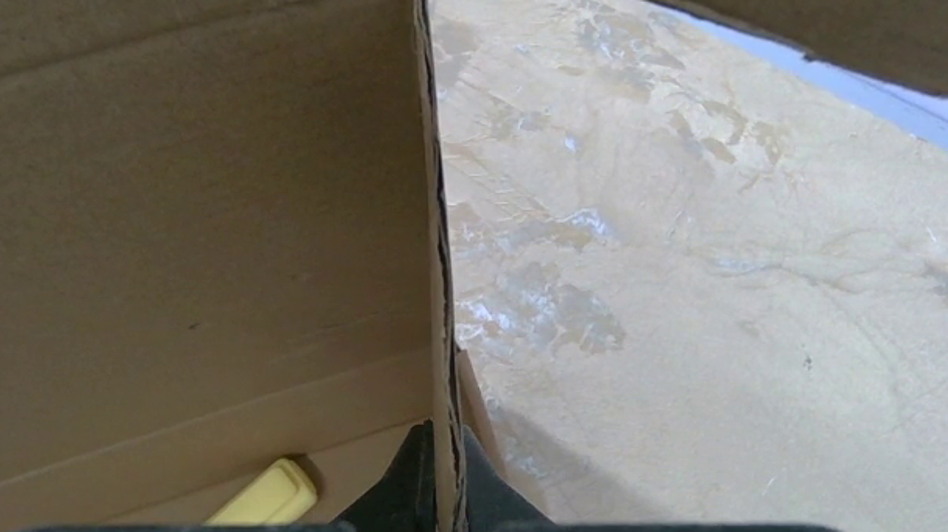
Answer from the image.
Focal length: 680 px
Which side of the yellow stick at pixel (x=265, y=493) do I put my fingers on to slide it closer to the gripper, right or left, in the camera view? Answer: left
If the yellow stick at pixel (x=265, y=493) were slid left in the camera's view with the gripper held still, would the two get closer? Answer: no
